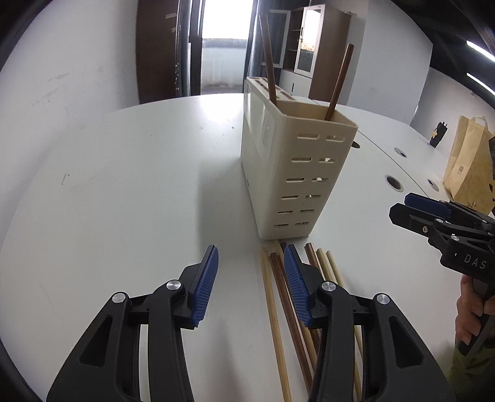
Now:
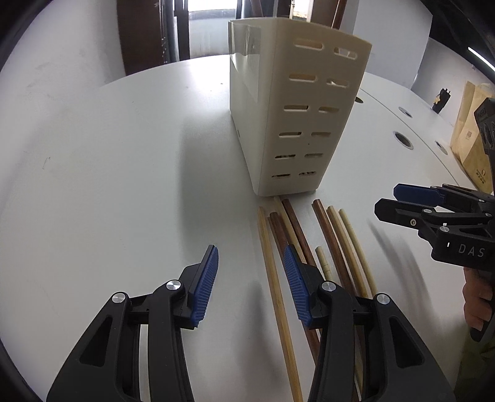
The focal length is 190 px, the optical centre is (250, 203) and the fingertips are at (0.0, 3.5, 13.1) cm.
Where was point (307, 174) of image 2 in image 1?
[302, 224]
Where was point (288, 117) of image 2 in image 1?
[289, 186]
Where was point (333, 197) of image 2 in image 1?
[322, 239]
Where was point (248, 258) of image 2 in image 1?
[251, 285]
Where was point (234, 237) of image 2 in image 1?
[240, 267]
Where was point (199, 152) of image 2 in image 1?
[213, 196]
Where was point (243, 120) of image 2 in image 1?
[252, 175]
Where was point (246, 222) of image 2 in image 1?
[251, 256]
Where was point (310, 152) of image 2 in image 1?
[304, 208]
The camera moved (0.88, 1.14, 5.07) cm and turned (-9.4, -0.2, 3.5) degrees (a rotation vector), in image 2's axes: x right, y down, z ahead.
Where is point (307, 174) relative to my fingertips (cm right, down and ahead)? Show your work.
Same point in image 1: (302, 224)
Lens distortion: small
With the camera's turn undone = (302, 224) rotated by (9.4, 0.2, -3.5) degrees = (303, 190)
Shift in y = 190 - 174 = 16 px
Pixels from centre = 190 - 203 = -13 px
Depth = (focal length * move down - pixels from centre * move ahead) / shift = (190 * 1.14 - (-13) * 5.07) / 16 = (216.6 - (-65.91)) / 16 = 282.51 / 16 = 17.7 cm
Right of the camera ~ 5.5 cm
Down from the camera ~ -2.8 cm
Offset = (right, down, depth) - fingertips = (5.5, -2.8, 17.7) - (0.0, 3.5, 13.1) = (5.5, -6.3, 4.6) cm
Between the fingers? no
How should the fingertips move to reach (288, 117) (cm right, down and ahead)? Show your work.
Same point in image 1: (289, 186)
Lens distortion: too large to triangulate
Depth ~ 11.6 cm
Right of the camera ~ 2.5 cm
Down from the camera ~ -5.8 cm
Offset = (right, down, depth) - fingertips = (2.5, -5.8, 11.6) - (0.0, 3.5, 13.1) = (2.5, -9.3, -1.5) cm
Between the fingers? no
